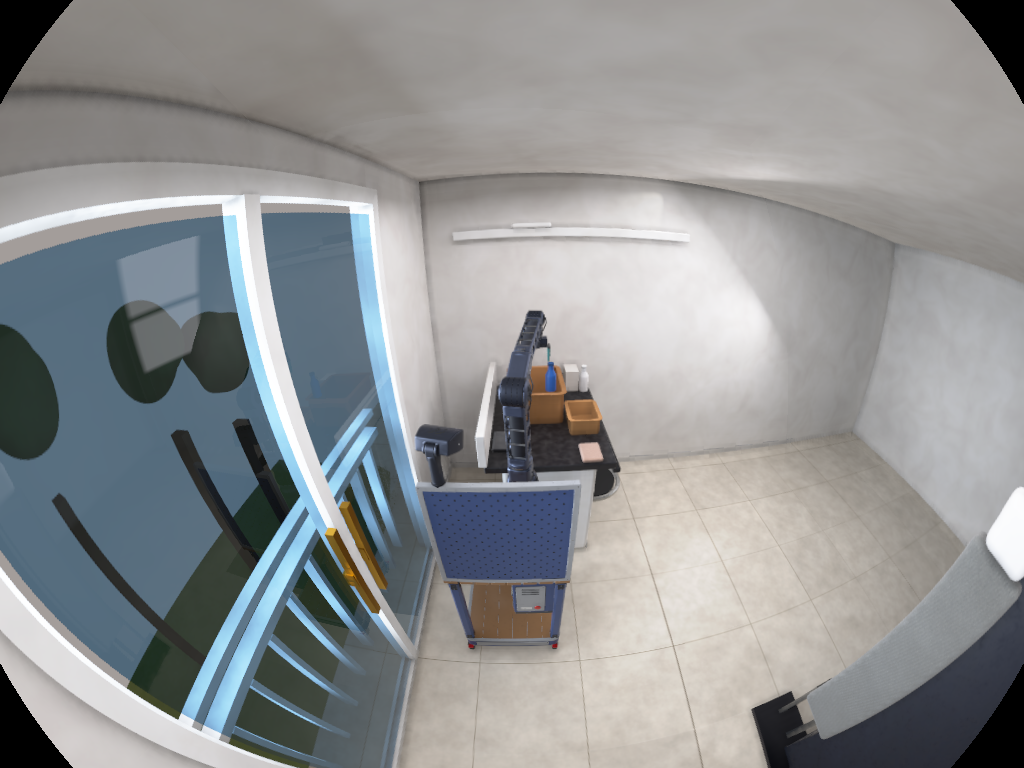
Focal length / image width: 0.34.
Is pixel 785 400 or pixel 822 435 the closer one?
pixel 785 400

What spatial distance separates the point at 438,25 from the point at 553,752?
2.716 metres

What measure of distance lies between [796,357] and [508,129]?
3564 millimetres

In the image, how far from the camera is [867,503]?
216.4 cm

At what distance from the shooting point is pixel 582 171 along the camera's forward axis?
7.361 ft

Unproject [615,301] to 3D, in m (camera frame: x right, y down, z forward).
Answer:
(0.847, -0.675, 2.739)

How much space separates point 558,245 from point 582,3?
88.88 inches

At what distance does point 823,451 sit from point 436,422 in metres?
4.499

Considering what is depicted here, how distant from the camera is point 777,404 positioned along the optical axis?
10.244ft

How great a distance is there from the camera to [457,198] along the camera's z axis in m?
2.415

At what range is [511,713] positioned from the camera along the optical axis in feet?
4.354

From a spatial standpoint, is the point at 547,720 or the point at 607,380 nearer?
the point at 547,720

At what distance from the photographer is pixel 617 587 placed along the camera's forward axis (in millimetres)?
2093

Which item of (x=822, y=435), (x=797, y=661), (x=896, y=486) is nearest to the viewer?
(x=797, y=661)

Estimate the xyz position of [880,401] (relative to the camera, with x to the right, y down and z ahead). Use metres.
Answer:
(4.802, 0.228, 2.762)

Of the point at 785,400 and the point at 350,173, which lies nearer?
the point at 350,173

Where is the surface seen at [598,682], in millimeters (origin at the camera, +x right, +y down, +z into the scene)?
(498, 1719, 1468)

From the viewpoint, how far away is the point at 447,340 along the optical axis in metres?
2.906

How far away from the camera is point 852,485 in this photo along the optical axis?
8.041ft

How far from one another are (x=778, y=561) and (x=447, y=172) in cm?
386.1

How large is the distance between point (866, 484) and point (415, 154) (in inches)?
202.06

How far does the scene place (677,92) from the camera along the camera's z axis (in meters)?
0.702

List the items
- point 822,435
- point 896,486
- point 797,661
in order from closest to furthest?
point 797,661
point 896,486
point 822,435
